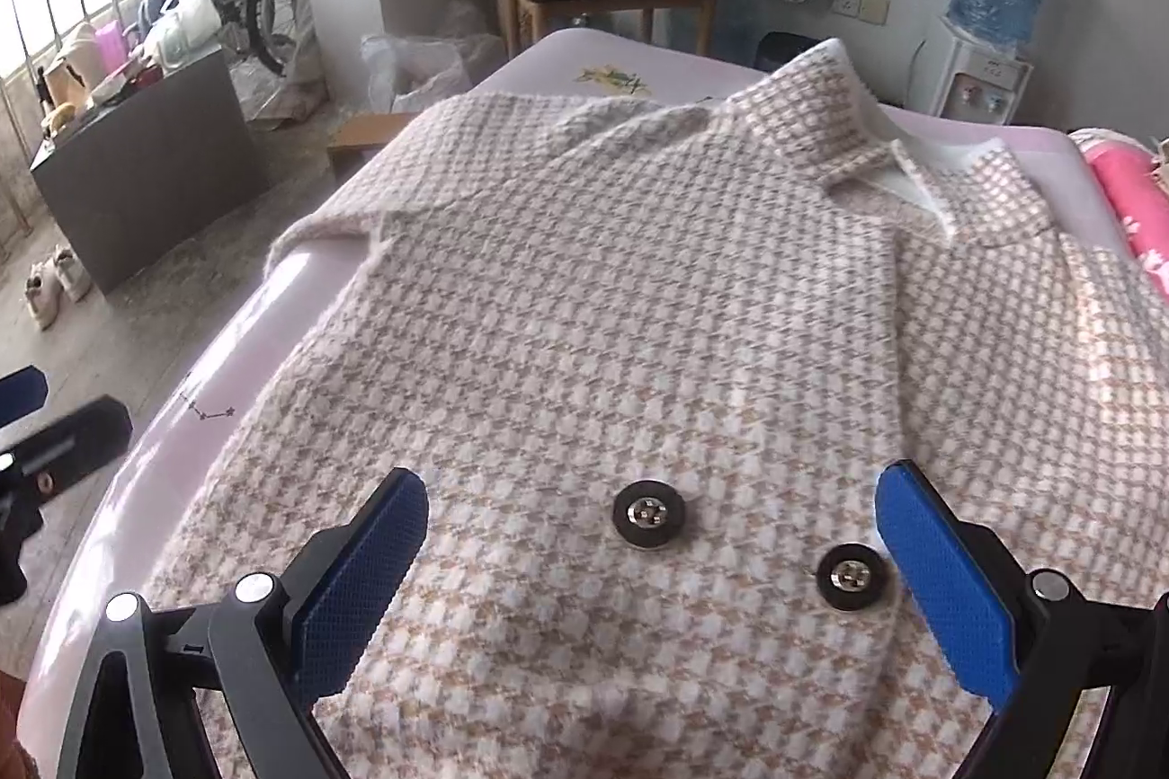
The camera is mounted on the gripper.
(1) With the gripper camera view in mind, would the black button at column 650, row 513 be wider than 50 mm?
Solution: nope
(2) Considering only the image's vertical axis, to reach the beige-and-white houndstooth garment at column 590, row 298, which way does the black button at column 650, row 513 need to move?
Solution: up
